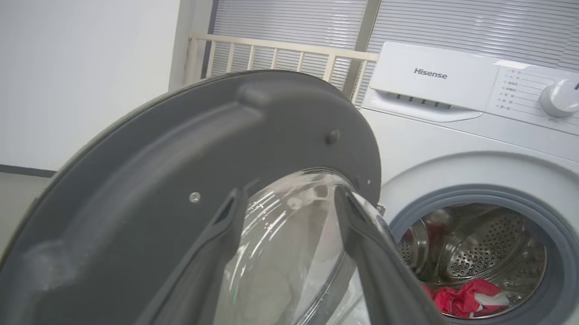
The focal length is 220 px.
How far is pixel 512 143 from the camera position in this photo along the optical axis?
13.04 inches

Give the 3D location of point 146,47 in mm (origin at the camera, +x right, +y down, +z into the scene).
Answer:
(-809, -624, 1227)

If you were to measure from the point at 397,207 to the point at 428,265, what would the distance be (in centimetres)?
19.7

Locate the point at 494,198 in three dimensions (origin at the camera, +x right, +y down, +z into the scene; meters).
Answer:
(0.339, 0.068, 0.351)

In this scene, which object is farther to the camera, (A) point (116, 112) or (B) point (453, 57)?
(A) point (116, 112)

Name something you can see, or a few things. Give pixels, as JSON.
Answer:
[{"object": "pale wooden railing", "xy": [281, 46]}]

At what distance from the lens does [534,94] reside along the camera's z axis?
1.057 ft

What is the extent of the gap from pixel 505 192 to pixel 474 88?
0.586 feet

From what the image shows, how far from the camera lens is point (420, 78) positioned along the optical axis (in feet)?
1.27

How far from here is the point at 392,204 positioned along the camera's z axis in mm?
425

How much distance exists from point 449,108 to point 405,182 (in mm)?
148

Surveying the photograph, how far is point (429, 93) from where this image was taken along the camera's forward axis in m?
0.38

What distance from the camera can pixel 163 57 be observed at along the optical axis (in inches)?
49.68

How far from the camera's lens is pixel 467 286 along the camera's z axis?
1.497ft

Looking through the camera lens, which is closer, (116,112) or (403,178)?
(403,178)

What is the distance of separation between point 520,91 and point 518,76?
25 mm

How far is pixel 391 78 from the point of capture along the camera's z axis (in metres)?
0.41

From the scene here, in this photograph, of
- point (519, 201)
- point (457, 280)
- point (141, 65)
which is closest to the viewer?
point (519, 201)
